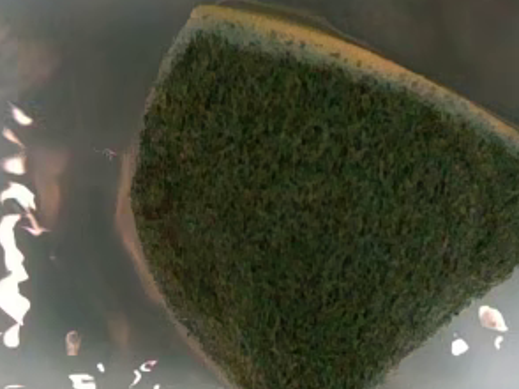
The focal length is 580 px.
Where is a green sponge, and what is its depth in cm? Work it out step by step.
Pixel: (345, 200)
Endpoints: (164, 60), (425, 338)
Size in the image = √((425 - 164)² + (338 - 60)²) = 381 px
Real size ≈ 5.3 cm
Depth = focal length × real size / size in the image = 580 × 5.3 / 381 = 8.1 cm
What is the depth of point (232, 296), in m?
0.079
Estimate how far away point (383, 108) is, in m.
0.075
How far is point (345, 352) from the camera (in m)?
0.077
